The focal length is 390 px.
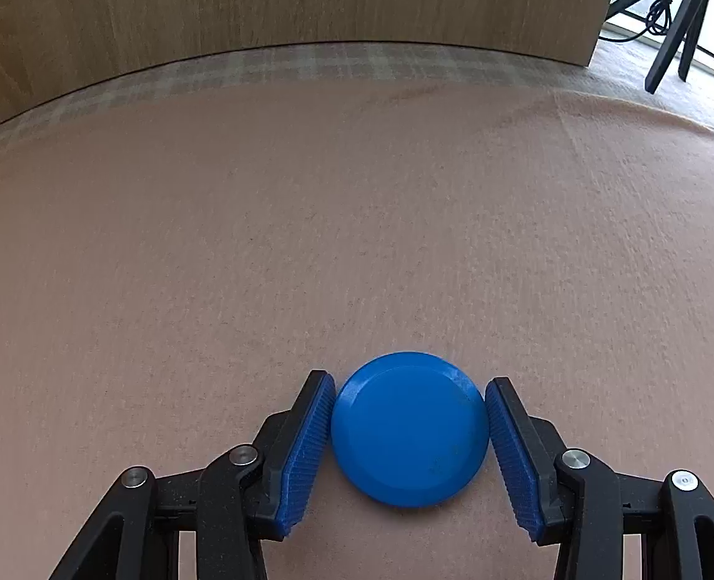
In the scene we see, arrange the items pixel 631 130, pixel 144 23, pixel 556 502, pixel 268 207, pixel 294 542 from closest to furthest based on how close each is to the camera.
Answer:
pixel 556 502
pixel 294 542
pixel 268 207
pixel 144 23
pixel 631 130

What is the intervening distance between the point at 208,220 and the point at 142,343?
0.059 m

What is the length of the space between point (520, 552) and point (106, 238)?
213mm

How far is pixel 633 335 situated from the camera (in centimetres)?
14.0

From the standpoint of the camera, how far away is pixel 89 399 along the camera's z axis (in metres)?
0.121

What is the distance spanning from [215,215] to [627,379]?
19.2 cm

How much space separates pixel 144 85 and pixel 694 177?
404 millimetres

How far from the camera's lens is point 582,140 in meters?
0.196

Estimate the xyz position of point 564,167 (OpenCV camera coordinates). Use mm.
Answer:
(114, -69, 183)

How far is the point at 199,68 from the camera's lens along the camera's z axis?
8.41 inches

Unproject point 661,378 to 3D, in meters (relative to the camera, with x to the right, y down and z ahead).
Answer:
(0.136, 0.042, 0.131)

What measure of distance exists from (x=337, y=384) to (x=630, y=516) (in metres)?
0.099

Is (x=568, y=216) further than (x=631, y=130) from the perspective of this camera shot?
No

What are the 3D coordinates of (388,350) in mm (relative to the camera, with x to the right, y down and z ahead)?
(11, 22, 136)

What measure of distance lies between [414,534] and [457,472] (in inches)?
1.15

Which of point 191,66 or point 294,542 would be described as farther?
point 191,66

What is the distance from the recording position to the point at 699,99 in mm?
276

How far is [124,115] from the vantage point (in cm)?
19.2

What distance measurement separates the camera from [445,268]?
5.95 inches

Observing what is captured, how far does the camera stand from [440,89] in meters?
0.204

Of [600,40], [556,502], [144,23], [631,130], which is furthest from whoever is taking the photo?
[600,40]

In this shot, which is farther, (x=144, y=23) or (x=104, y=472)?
(x=144, y=23)

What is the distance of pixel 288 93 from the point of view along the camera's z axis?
19.8 centimetres
